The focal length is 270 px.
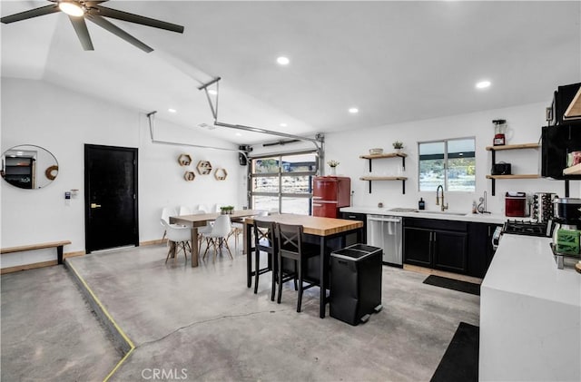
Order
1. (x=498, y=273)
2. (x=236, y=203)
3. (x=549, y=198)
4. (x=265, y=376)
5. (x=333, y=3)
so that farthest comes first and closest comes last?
1. (x=236, y=203)
2. (x=549, y=198)
3. (x=333, y=3)
4. (x=265, y=376)
5. (x=498, y=273)

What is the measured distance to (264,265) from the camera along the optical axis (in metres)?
4.53

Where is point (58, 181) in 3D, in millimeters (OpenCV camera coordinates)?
(-4264, -184, 5012)

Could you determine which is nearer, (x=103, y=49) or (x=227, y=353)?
(x=227, y=353)

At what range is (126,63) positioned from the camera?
13.1 feet

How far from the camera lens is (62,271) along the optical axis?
452cm

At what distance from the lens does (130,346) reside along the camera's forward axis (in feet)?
7.42

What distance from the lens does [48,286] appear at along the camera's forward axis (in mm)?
3848

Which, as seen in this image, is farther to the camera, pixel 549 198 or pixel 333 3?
pixel 549 198

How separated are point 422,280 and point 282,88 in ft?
11.0

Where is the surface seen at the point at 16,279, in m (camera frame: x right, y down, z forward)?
(-4.18, 1.34, 4.16)

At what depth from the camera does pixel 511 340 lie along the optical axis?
1183mm

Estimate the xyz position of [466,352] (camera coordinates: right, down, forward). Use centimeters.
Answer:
(138, 127, 214)

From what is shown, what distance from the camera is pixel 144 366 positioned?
6.58 ft

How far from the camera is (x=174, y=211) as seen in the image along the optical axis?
6352mm

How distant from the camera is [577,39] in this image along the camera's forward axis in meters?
2.34

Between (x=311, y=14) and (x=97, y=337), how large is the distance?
3551mm

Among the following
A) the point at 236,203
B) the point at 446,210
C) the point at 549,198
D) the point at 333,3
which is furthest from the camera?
the point at 236,203

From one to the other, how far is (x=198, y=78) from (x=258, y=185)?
413 cm

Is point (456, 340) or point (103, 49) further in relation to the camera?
point (103, 49)

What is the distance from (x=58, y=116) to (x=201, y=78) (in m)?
3.07

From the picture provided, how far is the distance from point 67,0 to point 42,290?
11.9 feet

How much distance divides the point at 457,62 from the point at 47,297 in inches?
220
